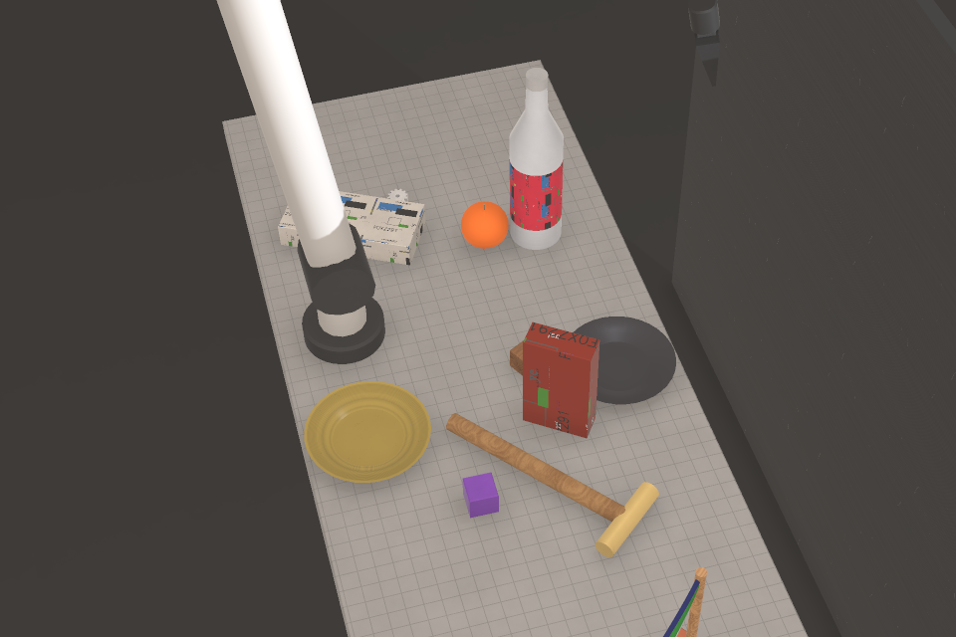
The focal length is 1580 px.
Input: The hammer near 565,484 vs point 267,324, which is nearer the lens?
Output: hammer near 565,484
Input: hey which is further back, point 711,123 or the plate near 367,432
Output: point 711,123
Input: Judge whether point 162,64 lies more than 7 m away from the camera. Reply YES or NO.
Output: NO.
